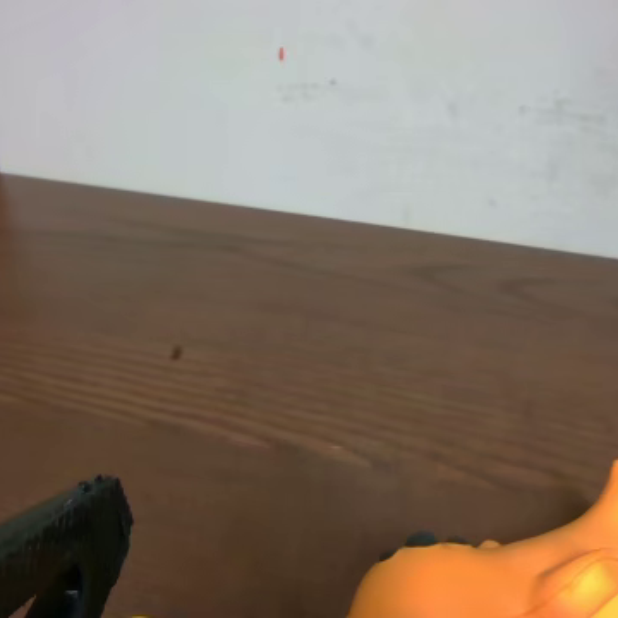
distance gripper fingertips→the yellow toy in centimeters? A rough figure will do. approx. 13 cm
